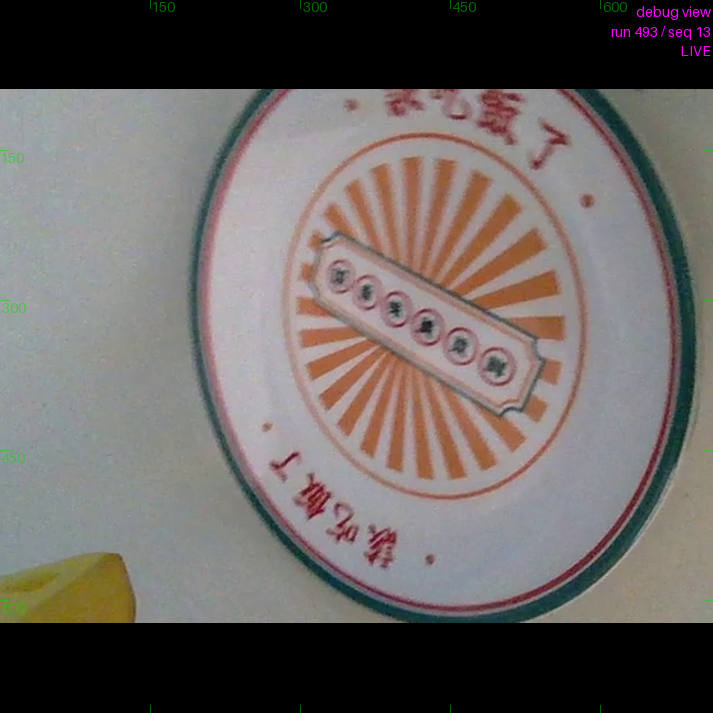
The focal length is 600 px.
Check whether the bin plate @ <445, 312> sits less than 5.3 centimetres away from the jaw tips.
no
